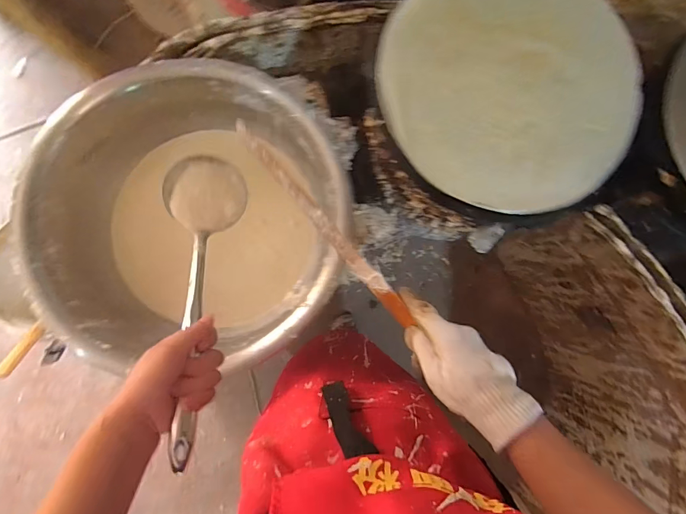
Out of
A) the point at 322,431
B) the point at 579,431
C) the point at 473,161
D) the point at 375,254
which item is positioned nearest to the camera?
the point at 322,431

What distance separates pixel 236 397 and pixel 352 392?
0.977 meters

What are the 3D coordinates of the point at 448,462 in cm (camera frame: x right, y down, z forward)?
(10.8, 20.8, 37.9)

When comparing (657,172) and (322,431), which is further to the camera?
(657,172)

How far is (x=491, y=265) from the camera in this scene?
1366 millimetres

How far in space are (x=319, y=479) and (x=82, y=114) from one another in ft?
2.125

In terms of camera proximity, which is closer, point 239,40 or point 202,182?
point 202,182

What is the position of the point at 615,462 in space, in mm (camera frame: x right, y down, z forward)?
(697, 524, 921)

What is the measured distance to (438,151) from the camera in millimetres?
525

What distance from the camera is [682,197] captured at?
1.792 feet

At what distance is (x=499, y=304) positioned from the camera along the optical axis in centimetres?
139.4

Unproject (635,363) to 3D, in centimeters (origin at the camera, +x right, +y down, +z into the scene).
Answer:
(67.8, 24.7, 83.0)

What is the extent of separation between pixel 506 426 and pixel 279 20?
0.761 m

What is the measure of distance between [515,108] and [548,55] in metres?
0.096

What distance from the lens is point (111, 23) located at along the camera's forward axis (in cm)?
148.0

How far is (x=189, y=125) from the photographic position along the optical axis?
2.452 feet

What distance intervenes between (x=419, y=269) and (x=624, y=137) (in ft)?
2.905

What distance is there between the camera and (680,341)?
620 millimetres

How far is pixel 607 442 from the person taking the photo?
0.972m

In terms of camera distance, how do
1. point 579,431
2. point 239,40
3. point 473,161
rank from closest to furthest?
point 473,161, point 239,40, point 579,431

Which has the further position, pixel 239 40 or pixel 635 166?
pixel 239 40

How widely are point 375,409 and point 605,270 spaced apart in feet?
1.896

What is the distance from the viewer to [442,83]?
52.4 centimetres
